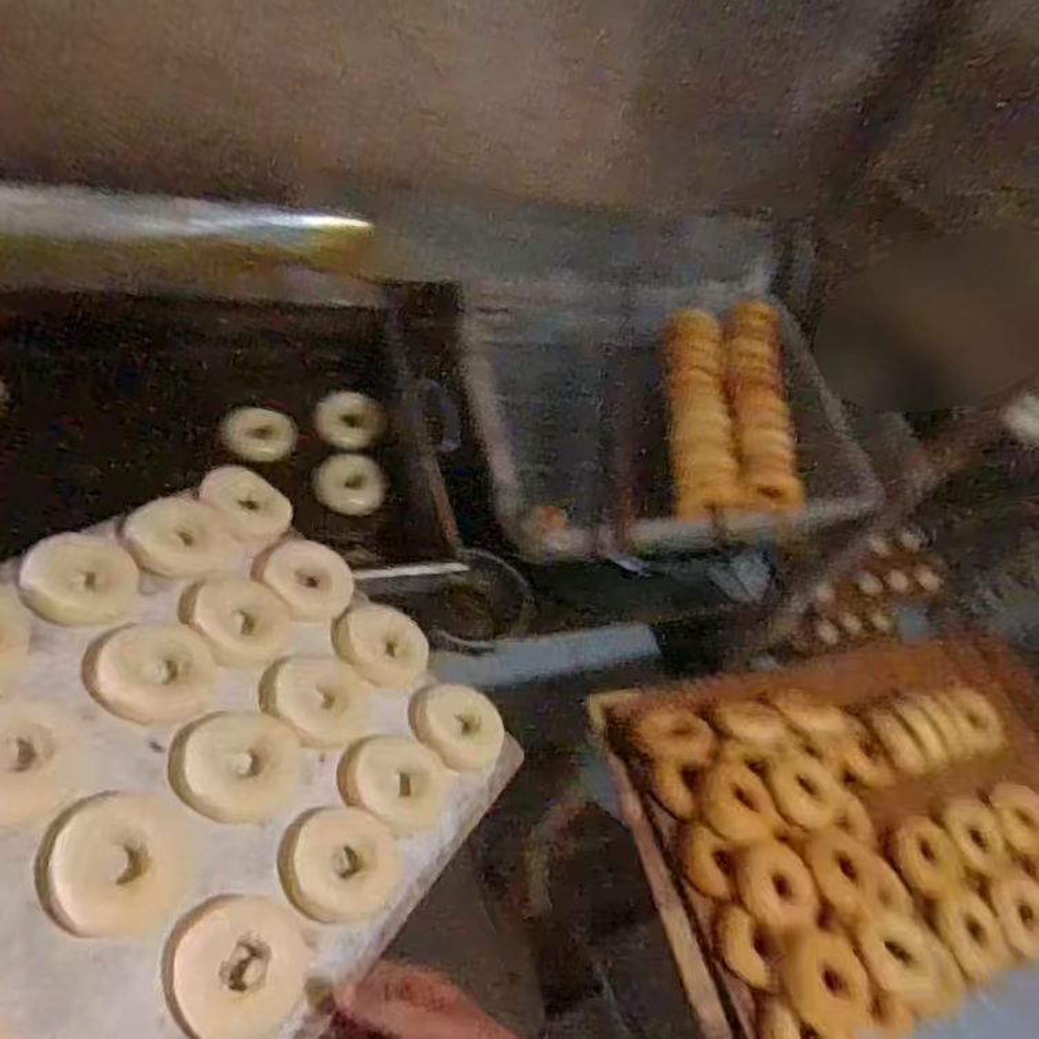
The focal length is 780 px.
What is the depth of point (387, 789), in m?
0.660
